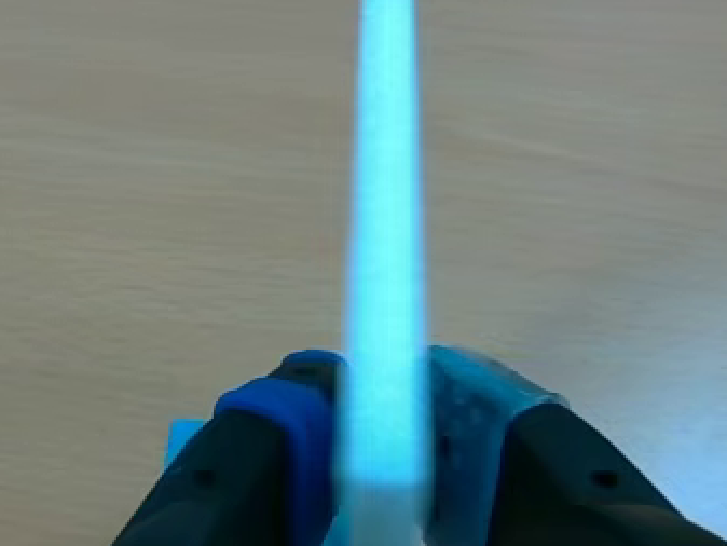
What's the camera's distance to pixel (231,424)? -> 120 millimetres
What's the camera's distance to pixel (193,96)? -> 220 millimetres
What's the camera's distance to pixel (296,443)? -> 121 millimetres
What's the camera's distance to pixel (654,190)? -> 220 millimetres
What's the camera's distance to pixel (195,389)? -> 170 millimetres
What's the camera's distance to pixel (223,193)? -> 202 millimetres
